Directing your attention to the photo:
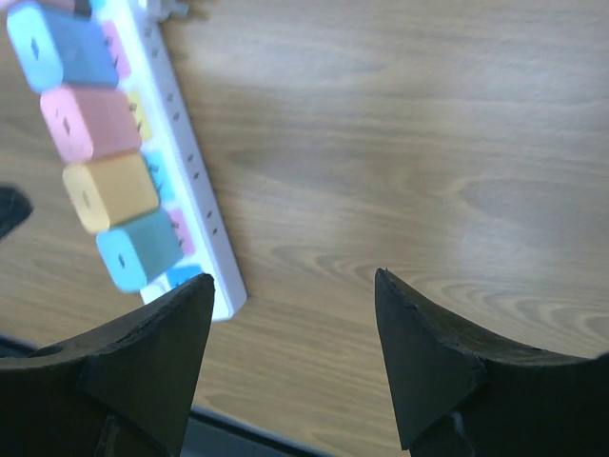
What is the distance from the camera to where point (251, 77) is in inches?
9.75

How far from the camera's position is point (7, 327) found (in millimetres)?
426

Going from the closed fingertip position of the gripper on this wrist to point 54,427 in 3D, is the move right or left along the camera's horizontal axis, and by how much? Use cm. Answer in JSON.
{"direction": "left", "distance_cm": 3.4}

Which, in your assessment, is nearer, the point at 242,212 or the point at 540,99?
the point at 540,99

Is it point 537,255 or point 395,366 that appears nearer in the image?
point 395,366

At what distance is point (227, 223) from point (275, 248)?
42 millimetres

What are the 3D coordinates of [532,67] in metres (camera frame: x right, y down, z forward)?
(0.122, -0.088, 0.200)

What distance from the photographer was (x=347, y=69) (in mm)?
228

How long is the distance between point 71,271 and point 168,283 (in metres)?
0.14

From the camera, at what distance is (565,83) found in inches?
7.78

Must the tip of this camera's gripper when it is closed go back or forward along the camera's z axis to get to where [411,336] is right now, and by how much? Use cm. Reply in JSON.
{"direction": "back", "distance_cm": 5.1}

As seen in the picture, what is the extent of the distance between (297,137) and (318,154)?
0.060 feet

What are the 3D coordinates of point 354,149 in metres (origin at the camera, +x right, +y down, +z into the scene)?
(0.031, -0.053, 0.243)

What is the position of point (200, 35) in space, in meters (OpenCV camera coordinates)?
(-0.071, -0.131, 0.249)

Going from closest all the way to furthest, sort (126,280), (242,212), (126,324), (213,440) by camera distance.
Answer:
1. (126,324)
2. (126,280)
3. (242,212)
4. (213,440)

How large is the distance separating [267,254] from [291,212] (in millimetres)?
40

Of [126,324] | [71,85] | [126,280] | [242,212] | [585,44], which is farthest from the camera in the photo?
[242,212]

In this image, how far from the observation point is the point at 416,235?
24.8 centimetres

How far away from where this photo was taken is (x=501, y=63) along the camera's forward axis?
203 millimetres

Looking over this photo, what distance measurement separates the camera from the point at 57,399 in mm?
57

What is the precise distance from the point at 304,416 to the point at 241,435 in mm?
79

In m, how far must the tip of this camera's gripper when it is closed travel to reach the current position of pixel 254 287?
0.16

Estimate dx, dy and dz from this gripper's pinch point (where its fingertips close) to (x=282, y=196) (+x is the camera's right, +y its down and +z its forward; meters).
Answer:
(-0.012, -0.044, 0.120)

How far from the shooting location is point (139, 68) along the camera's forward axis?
23.6 centimetres

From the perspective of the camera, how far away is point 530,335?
9.71 inches

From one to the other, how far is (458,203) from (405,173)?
37 mm

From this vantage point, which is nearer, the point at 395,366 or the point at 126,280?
the point at 395,366
